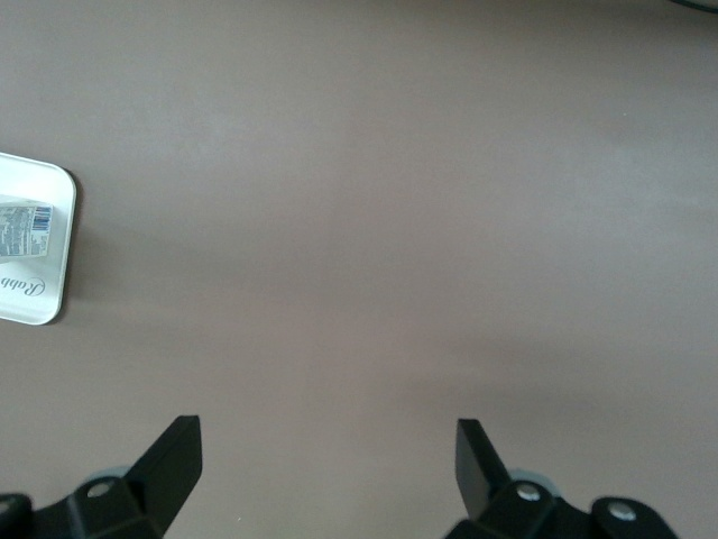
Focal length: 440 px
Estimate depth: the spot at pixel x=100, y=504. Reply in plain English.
The camera is separated from the spot at pixel x=100, y=504 by 4.0 inches.
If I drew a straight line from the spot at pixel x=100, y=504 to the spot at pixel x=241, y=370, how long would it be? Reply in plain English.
distance from the spot at pixel x=100, y=504 to the spot at pixel x=241, y=370 is roughly 20.7 inches
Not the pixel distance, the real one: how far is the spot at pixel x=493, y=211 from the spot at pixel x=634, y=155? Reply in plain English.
A straight line from the spot at pixel x=493, y=211 to the spot at pixel x=634, y=155 would be 7.8 inches long.
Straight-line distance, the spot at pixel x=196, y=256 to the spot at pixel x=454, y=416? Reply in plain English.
From the spot at pixel x=196, y=256 to the spot at pixel x=454, y=416 it is 16.6 inches.
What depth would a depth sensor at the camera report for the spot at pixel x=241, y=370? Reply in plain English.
From the lens, the spot at pixel x=241, y=370 is about 24.0 inches away.
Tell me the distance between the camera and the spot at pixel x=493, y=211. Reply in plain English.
The range from the camera to the spot at pixel x=493, y=211 is 22.8 inches.
